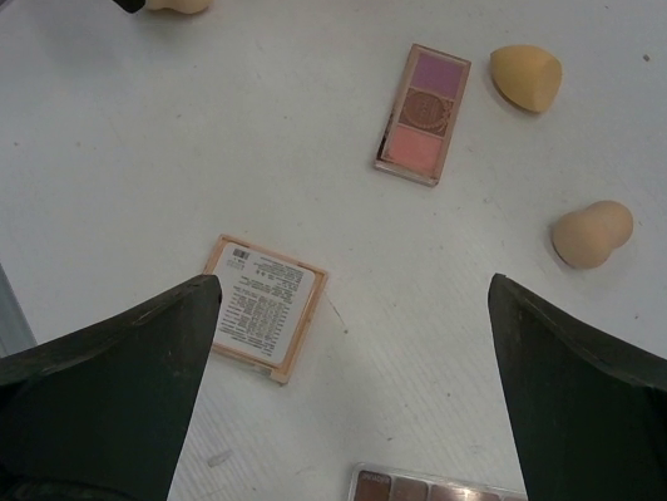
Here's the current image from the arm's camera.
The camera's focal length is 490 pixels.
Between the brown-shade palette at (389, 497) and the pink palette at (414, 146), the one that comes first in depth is the brown-shade palette.
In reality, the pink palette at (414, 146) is 4.5 cm wide.
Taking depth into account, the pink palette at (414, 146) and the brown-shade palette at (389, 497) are 21.9 cm apart.
